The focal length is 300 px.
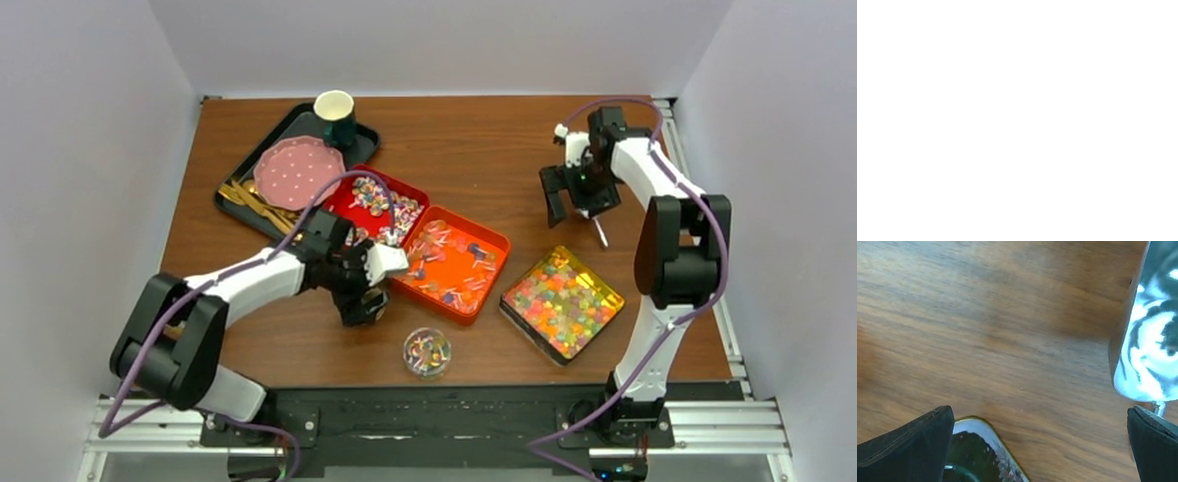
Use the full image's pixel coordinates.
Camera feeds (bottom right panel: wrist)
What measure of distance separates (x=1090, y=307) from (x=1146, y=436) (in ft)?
0.238

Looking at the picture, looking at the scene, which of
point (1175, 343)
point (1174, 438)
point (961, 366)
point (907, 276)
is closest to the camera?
point (1174, 438)

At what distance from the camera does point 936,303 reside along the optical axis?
0.175 meters

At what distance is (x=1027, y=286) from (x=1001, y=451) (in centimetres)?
12.0

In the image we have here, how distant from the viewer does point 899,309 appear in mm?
182

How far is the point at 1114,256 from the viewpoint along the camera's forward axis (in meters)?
0.143

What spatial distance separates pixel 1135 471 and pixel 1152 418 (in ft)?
0.395

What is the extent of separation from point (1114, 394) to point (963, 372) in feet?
0.315

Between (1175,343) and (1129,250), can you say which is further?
(1129,250)

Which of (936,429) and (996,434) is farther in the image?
(996,434)

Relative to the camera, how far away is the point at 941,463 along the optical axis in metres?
0.137

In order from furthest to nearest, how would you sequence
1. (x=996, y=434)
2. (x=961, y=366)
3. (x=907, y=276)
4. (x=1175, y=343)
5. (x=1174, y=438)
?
(x=996, y=434), (x=961, y=366), (x=907, y=276), (x=1175, y=343), (x=1174, y=438)

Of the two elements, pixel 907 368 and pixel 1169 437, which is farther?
pixel 907 368

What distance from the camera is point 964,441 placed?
19.8 centimetres

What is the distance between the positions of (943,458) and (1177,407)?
0.141 metres

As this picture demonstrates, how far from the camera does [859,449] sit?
0.094 metres

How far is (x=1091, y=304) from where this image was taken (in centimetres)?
15.8

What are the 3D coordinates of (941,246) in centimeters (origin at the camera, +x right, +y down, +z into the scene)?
(-3.8, -5.8, 15.8)

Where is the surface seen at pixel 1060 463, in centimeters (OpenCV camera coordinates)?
(3.3, 7.7, 22.6)

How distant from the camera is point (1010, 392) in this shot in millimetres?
199

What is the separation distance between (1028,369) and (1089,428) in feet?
0.198

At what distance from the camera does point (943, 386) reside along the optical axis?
207 millimetres

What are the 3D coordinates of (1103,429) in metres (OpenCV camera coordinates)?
(0.058, 0.046, 0.200)
